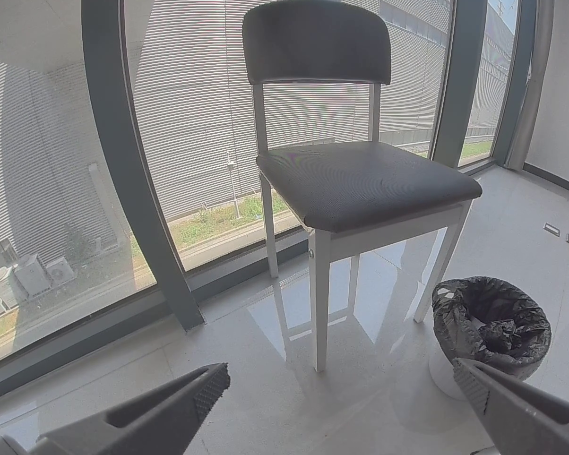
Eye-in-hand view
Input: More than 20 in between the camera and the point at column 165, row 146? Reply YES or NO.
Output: YES.
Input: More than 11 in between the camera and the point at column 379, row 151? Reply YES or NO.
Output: YES.
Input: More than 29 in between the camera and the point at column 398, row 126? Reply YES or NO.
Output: YES.
